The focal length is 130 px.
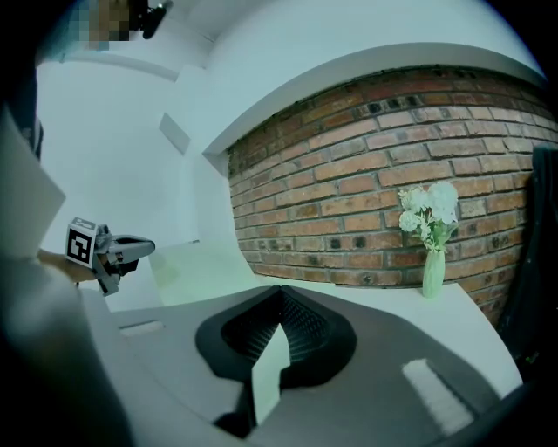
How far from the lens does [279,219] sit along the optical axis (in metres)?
0.516

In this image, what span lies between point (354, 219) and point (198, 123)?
0.800 meters

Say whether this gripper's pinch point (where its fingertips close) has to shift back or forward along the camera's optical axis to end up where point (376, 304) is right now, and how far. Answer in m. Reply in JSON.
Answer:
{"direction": "forward", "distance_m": 0.166}

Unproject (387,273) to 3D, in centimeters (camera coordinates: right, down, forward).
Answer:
(31.6, 14.9, 31.3)

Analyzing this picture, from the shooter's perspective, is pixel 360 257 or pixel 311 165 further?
pixel 311 165

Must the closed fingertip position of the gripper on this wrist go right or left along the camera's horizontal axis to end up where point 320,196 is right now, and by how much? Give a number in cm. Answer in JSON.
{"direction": "right", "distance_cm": 13.6}

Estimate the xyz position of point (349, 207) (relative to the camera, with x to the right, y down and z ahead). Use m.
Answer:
(0.205, -0.049, 0.367)

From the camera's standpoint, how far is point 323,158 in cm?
39.4

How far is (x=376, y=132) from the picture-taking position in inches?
11.39

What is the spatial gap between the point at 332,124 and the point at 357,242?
0.388 m

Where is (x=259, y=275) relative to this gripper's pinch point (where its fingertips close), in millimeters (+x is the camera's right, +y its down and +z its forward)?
(-99, 202, 510)

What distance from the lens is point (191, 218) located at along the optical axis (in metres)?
0.552

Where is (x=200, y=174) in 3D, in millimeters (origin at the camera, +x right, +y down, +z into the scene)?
(-399, -247, 576)

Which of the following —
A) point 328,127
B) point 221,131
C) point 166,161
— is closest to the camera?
point 328,127

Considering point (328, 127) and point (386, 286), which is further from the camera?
point (328, 127)

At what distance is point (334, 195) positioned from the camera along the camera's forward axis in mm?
392

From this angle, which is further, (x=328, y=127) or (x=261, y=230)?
(x=261, y=230)

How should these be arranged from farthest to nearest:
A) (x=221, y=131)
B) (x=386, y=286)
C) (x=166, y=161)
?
(x=166, y=161)
(x=221, y=131)
(x=386, y=286)

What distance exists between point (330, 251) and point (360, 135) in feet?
1.240

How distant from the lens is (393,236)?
0.987ft

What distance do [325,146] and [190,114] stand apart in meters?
0.665

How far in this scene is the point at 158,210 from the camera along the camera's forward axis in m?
0.470

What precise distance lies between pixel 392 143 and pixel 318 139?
23.2 cm

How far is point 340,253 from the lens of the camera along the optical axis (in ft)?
1.295

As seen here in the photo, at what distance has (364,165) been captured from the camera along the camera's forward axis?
12.87 inches

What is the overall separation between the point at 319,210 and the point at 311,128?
0.294 metres

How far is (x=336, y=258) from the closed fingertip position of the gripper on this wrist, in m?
0.357
